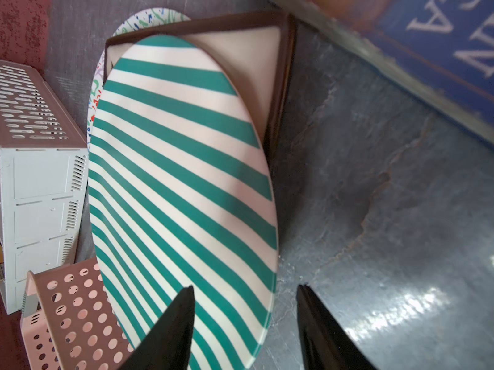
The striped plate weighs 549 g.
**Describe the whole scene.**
A green-and-white striped plate lies on a dark grey surface, overlapping a brown-edged item and a round patterned one. Pink and white plastic baskets sit along the left side, and a blue item with pale lettering is in the upper right corner. Two dark gripper fingers reach in from the bottom.

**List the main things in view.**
Striped plate, brown-edged item, patterned round item, pink baskets, white basket, blue item with lettering, gripper fingers

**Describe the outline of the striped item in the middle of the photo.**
It has a rounded outline that looks like an oval from this angle.

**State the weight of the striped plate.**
549 g

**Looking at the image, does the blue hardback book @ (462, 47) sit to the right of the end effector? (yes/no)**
yes

